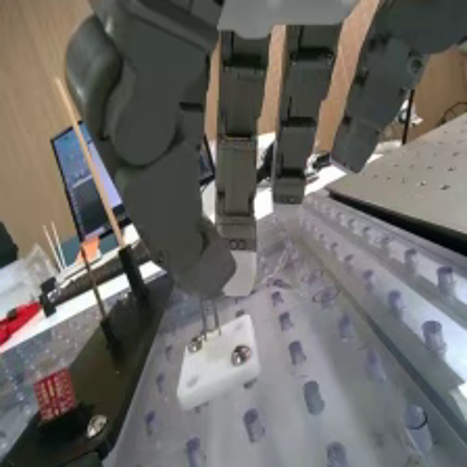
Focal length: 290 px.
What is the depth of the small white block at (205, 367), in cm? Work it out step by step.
Real size: about 4.0 cm
Opposite edges: (178, 381), (255, 343)
Size in pixels = sqrt((255 - 178)^2 + (381 - 343)^2) = 86 px
Depth = focal length * real size / size in pixels = 290 * 4.0 / 86 = 13.5 cm
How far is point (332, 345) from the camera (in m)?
0.127
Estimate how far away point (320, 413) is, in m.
0.102
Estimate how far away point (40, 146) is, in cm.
266.6
